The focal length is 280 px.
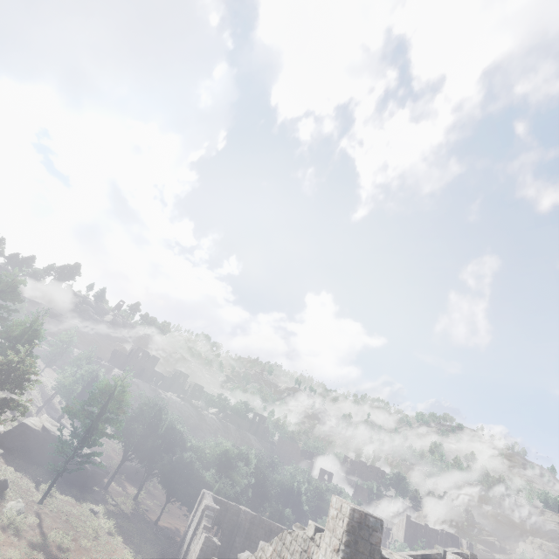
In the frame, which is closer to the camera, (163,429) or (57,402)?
(163,429)

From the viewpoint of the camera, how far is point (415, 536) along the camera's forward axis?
79688mm

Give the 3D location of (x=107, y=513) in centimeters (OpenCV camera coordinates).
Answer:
(-1838, 2503, 2994)

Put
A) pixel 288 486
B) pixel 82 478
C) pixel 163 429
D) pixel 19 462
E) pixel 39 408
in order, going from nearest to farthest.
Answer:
pixel 19 462
pixel 82 478
pixel 163 429
pixel 39 408
pixel 288 486

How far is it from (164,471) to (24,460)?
16096 mm

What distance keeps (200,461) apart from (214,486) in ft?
19.4

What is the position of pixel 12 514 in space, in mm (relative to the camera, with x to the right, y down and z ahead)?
(-19601, 17227, 20531)

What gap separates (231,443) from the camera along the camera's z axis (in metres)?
44.1

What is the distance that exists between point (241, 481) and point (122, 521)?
53.9ft

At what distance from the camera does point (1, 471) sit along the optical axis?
23.7 metres

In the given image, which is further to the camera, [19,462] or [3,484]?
[19,462]

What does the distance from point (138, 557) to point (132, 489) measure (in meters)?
23.0

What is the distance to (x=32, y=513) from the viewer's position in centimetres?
2228

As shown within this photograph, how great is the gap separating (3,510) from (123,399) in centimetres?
1023

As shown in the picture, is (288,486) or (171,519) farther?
(288,486)

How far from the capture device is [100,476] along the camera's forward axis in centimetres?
3409

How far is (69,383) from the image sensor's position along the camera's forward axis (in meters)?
45.5

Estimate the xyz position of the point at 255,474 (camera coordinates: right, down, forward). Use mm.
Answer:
(-4152, 33743, 48312)

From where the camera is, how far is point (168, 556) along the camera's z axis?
29.9 metres

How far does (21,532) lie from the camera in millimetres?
19938

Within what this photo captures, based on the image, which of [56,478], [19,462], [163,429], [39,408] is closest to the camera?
[56,478]

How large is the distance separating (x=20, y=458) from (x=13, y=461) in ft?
4.69

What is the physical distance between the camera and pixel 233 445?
4812 centimetres
